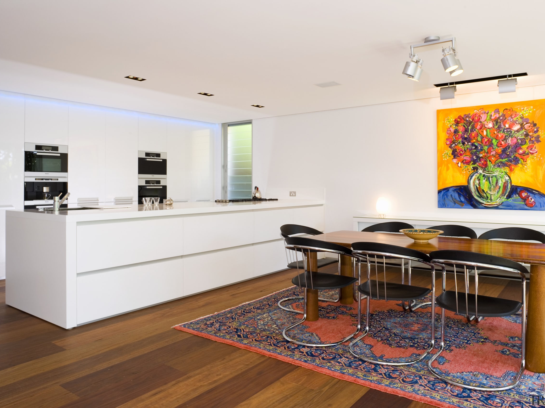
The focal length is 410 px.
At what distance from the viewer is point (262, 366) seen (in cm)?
281

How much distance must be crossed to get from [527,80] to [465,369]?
3794mm

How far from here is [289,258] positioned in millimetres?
5894

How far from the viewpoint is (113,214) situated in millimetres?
3765

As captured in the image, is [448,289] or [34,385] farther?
[448,289]

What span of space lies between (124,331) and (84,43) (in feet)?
8.13

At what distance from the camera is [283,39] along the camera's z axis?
11.5ft

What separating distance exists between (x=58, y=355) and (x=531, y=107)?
575 cm

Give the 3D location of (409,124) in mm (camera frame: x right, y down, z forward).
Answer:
(2012, -1173, 6076)

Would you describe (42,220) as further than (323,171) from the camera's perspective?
No

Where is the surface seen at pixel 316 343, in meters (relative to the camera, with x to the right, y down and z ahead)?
(0.34, 1.07, 3.16)

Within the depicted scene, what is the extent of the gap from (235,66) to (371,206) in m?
3.30

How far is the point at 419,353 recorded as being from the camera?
298cm

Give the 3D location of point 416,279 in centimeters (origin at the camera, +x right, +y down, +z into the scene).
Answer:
(190, 100, 545)

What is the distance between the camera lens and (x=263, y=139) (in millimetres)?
7746

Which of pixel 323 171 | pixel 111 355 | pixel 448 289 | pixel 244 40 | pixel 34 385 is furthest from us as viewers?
pixel 323 171

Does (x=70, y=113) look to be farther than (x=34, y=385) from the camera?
Yes

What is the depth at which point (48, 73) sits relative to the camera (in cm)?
444

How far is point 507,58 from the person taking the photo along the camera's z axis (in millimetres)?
4013

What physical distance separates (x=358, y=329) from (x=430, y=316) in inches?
37.3

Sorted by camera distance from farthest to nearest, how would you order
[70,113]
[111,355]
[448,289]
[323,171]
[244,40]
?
1. [323,171]
2. [70,113]
3. [448,289]
4. [244,40]
5. [111,355]

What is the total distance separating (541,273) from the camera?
265 cm

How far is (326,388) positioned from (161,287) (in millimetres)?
2278
